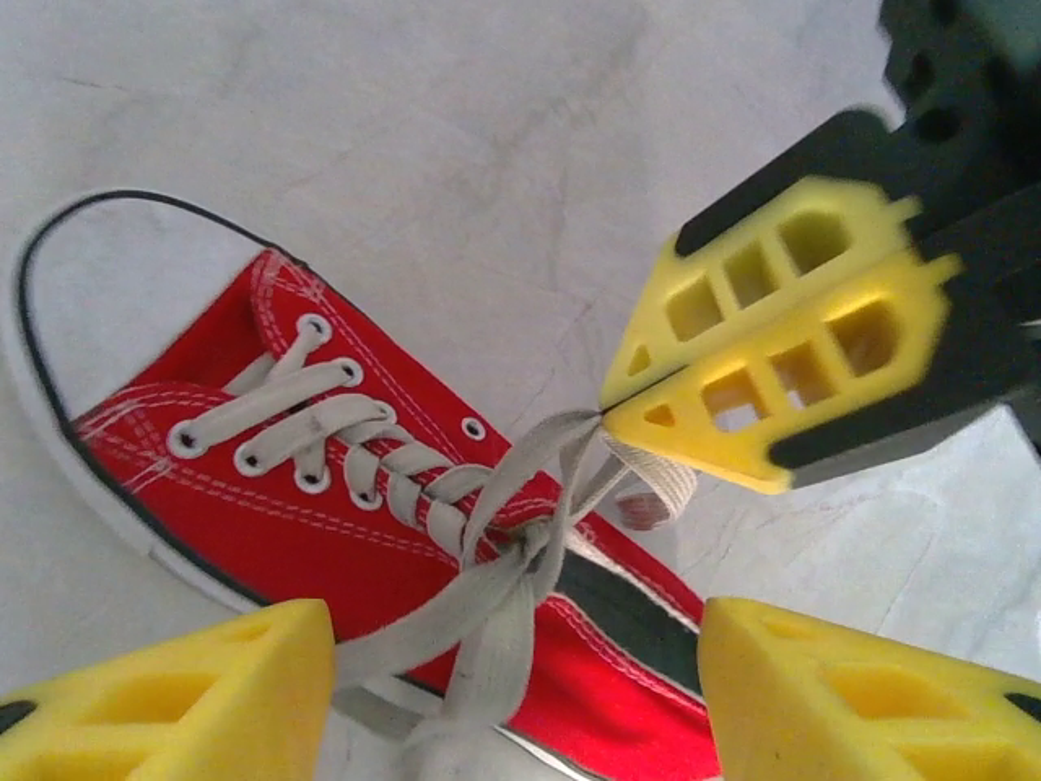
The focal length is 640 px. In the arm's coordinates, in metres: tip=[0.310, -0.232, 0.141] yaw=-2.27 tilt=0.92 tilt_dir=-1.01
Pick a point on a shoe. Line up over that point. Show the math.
Shoe: pixel (236, 418)
Where the gripper would land: (423, 646)
Offset right in the picture ≈ -0.046 m
Offset up in the picture ≈ 0.055 m
Picture right, in the arm's axes = (cos(yaw), sin(yaw)) = (cos(-2.27), sin(-2.27)) = (-0.644, -0.765)
Picture up, in the arm's axes = (-sin(yaw), cos(yaw)) = (0.765, -0.644)
Move = offset right × picture right + offset up × picture up = -0.046 × (-0.644, -0.765) + 0.055 × (0.765, -0.644) = (0.072, 0.000) m
Goal = tip + move = (0.310, -0.232) + (0.072, 0.000) = (0.382, -0.232) m
Length of the move = √(0.072² + 0.000²) = 0.072 m
Lined up before moving (within 0.02 m)? 0.072 ≥ 0.02, so no
